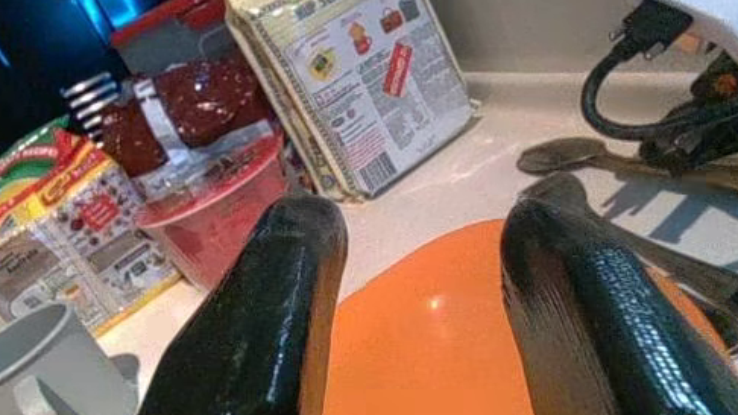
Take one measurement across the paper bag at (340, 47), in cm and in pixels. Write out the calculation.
Physical size: about 15.1 cm
Endpoints: (267, 87), (428, 0)
Apparent size = sqrt((428 - 267)^2 + (87 - 0)^2) = 183 px
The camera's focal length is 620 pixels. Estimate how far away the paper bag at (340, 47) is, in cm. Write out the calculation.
Distance from the camera = focal length * physical size / apparent size = 620 * 15.1 / 183 = 51.2 cm
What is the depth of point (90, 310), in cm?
50.8
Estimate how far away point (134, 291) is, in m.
0.53
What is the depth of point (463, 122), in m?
0.54
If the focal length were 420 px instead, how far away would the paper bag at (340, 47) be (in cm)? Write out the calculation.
Distance from the camera = focal length * physical size / apparent size = 420 * 15.1 / 183 = 34.7 cm
